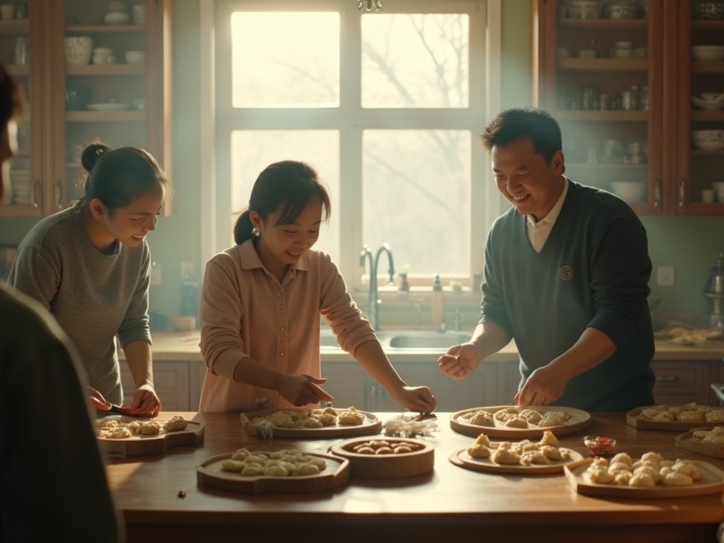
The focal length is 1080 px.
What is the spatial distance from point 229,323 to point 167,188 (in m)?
0.48

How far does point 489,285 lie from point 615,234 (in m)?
0.48

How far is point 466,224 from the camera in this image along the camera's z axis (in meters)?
5.13

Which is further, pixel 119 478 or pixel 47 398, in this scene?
pixel 119 478

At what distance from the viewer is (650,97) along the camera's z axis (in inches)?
185

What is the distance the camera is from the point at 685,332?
461cm

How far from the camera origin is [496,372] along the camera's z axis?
14.4ft

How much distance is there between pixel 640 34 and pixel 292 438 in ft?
9.62

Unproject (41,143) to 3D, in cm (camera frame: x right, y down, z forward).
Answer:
(-140, -56, 469)

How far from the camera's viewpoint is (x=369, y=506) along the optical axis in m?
2.07

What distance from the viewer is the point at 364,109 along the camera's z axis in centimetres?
506

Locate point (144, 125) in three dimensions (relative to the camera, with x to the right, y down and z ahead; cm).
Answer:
(-96, -64, 473)

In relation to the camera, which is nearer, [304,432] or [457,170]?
[304,432]

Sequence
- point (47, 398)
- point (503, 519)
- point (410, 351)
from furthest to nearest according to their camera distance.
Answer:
point (410, 351), point (503, 519), point (47, 398)

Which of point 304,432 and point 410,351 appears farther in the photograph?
point 410,351

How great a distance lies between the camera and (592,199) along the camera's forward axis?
306 centimetres

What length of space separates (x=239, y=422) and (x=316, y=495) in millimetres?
692

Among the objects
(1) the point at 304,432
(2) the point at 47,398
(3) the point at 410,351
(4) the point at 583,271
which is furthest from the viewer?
(3) the point at 410,351

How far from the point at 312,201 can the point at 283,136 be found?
2.35 m

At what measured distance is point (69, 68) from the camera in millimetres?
4712

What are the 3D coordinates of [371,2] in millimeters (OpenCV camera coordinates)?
(32, -864, 3440)

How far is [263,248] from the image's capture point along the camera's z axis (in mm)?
2980

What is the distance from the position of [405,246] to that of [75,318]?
94.4 inches
